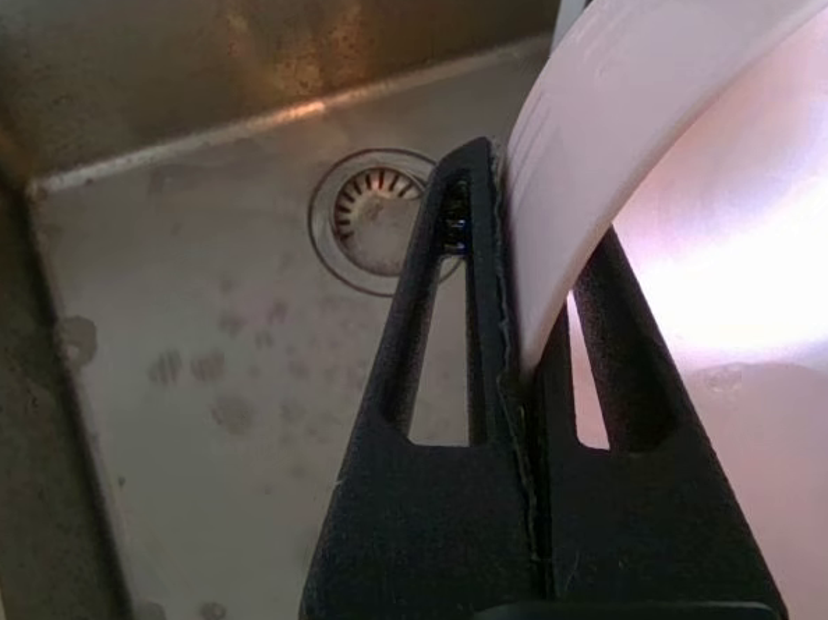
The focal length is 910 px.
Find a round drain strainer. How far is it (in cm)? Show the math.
Pixel: (372, 186)
Edges: (341, 280), (382, 150)
Span in the image = √((382 - 341)² + (280 - 150)²) = 136 px
Actual span ≈ 9.6 cm
Distance from the camera = focal length × actual span / span in the image = 910 × 9.6 / 136 = 64.2 cm
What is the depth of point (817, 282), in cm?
17.2
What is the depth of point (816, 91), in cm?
15.4
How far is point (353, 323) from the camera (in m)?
0.590
